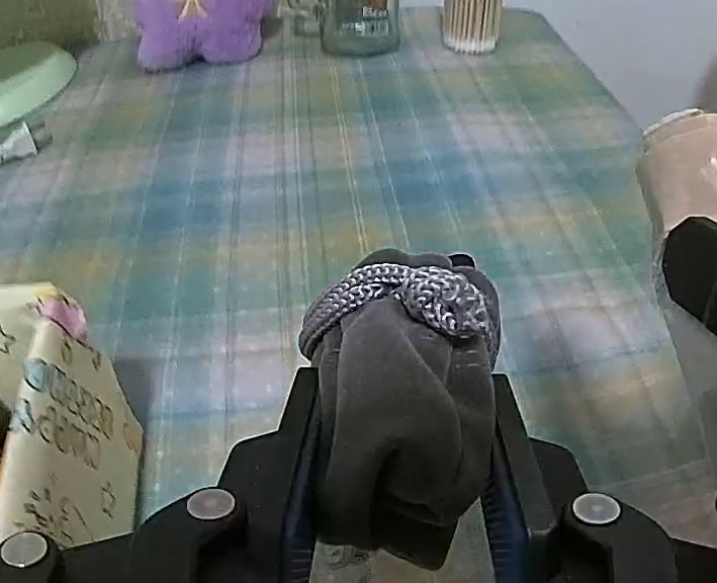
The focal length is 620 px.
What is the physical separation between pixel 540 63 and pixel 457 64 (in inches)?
3.07

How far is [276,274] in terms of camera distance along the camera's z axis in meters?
0.34

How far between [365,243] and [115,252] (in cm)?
15.3

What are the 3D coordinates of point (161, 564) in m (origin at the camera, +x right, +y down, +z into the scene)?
(-0.024, 0.033, 0.067)

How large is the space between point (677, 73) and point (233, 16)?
57.0 centimetres

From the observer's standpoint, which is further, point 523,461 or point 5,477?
point 5,477

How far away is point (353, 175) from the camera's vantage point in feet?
1.33

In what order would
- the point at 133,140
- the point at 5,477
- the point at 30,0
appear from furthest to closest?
1. the point at 30,0
2. the point at 133,140
3. the point at 5,477

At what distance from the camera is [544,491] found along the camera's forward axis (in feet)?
0.27

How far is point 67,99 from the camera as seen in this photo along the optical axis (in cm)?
51.3

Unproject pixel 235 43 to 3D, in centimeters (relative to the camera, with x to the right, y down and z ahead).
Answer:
(-11.5, -22.3, 52.7)

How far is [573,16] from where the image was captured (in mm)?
645

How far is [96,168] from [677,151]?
1.340 ft

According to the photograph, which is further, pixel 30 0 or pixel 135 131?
pixel 30 0

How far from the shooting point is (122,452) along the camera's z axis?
23.2cm

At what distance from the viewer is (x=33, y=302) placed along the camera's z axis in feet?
0.66

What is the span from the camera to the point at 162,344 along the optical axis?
0.31 m

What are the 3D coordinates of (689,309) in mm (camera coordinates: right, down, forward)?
(65, 5, 111)

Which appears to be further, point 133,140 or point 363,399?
point 133,140

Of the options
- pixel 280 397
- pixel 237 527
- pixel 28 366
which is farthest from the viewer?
pixel 280 397

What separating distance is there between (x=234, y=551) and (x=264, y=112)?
1.433 ft

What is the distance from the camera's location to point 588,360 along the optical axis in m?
0.29
